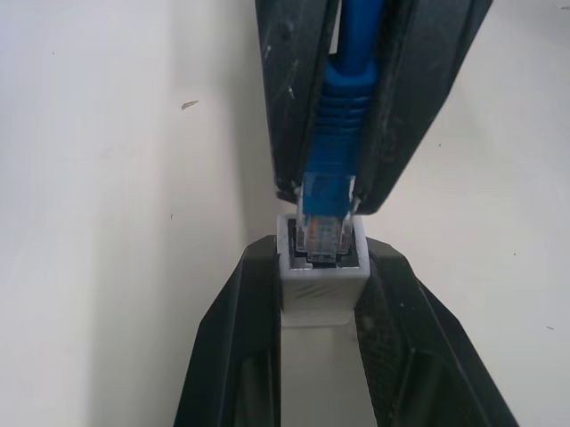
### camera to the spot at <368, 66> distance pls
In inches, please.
2.2 inches

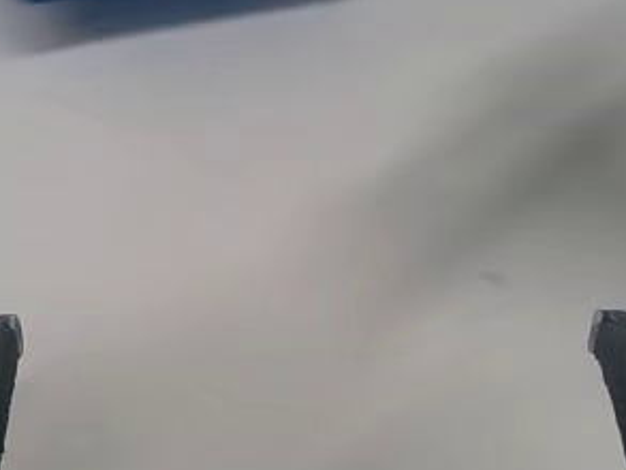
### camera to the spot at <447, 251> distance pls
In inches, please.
9.1 inches

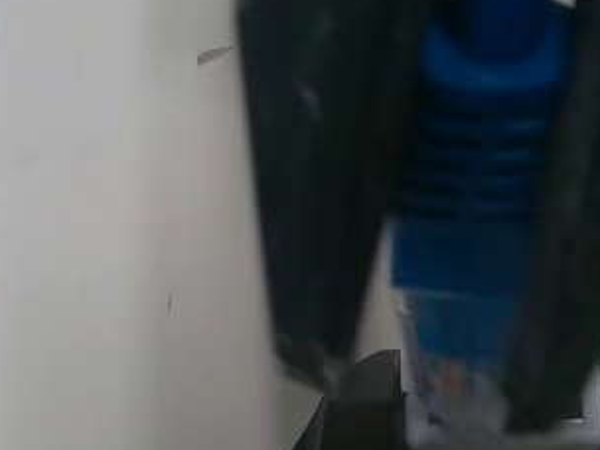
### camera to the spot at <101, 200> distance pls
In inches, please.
5.6 inches

